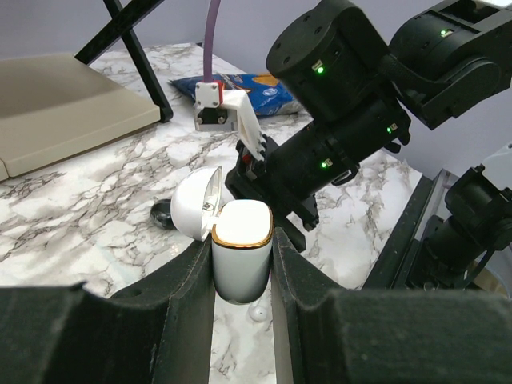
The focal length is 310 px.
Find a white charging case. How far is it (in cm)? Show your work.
Pixel: (241, 227)
Edges: (193, 171), (266, 285)
Span in pixels = sqrt((266 - 193)**2 + (285 - 171)**2) = 135 px
Actual span ~ 5.0 cm
Distance = focal length * actual span / span in pixels = 310 * 5.0 / 135 = 11.5 cm
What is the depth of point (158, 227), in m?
0.376
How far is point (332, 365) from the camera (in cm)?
3.8
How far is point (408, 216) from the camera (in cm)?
54.5
